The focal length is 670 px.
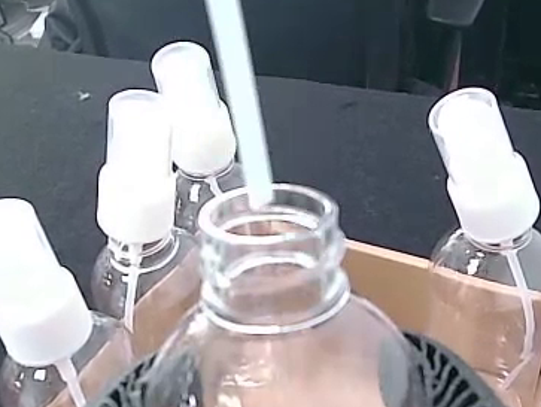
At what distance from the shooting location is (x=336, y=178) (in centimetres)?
40.8

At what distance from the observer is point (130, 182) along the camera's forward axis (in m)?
0.201

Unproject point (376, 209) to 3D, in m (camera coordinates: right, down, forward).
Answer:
(0.060, 0.003, 0.383)

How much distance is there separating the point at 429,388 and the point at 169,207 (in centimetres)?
12.3

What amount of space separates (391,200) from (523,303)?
0.597 feet

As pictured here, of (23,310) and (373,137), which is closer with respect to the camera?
(23,310)

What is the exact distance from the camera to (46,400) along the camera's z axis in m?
0.190

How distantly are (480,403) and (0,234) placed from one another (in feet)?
0.396

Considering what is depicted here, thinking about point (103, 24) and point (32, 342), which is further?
point (103, 24)

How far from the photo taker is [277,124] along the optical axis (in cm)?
45.9

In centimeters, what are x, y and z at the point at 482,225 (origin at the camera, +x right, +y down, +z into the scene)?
(6.2, 0.6, 19.5)

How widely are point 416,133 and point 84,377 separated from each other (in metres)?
0.296

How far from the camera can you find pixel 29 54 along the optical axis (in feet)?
1.839

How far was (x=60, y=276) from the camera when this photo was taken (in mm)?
182

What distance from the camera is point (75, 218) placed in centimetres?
40.8

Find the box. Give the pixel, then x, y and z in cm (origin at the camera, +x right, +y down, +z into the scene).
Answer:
(537, 367), at (9.2, 5.6, 22.5)

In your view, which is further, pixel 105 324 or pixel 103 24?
pixel 103 24

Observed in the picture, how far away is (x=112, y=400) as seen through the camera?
0.361 feet
